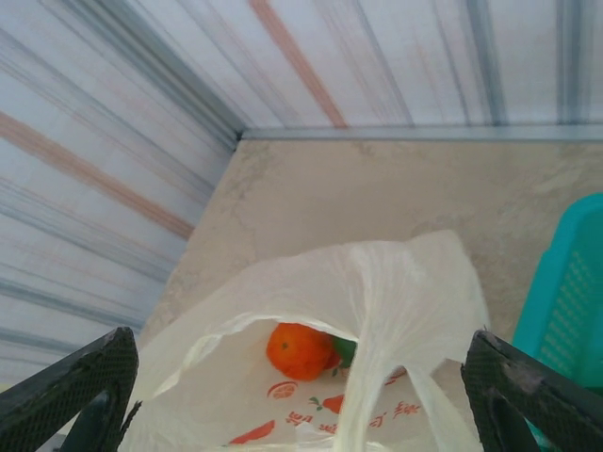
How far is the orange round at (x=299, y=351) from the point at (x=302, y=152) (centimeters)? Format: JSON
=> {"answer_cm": 38.4}
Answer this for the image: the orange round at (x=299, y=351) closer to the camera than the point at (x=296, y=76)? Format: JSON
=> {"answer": true}
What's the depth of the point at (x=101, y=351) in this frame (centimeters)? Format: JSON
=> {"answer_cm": 7.7}
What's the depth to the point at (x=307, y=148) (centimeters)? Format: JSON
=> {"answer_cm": 68.7}
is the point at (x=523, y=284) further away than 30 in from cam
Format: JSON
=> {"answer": false}
